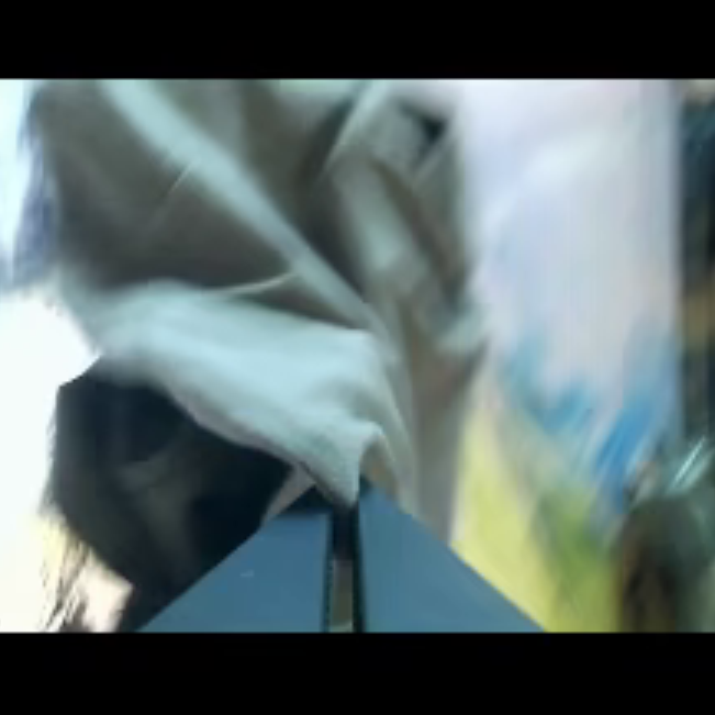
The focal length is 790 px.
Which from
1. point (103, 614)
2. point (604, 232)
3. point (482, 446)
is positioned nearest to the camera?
point (103, 614)

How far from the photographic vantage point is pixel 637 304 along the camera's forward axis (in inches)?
35.41

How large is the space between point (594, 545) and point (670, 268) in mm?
431

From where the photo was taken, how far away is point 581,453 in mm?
741

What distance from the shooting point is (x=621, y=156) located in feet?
2.902

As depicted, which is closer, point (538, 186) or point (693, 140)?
point (538, 186)

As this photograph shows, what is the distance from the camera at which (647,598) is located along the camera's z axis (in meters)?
0.692

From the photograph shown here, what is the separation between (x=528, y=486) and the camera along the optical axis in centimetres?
64.8

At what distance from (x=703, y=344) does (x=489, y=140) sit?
0.590m

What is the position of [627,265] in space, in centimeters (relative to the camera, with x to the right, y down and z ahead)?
(29.7, -10.1, 88.0)

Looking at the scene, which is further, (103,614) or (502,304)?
(502,304)

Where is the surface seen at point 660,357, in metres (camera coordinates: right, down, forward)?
(0.360, 0.000, 0.951)

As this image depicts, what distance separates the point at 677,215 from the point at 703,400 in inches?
9.58

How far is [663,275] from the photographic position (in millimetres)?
987

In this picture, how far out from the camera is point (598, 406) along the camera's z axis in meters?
0.780

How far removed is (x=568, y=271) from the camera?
74.7 cm

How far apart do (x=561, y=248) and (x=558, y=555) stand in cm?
27.6

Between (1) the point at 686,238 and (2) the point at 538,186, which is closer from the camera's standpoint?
(2) the point at 538,186

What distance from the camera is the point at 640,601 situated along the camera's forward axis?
0.695 metres

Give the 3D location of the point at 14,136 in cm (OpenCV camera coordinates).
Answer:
(-13.7, -8.9, 31.4)

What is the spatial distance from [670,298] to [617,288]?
18.5 cm

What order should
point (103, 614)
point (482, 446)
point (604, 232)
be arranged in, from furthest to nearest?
1. point (604, 232)
2. point (482, 446)
3. point (103, 614)

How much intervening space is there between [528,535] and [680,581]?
0.153 metres
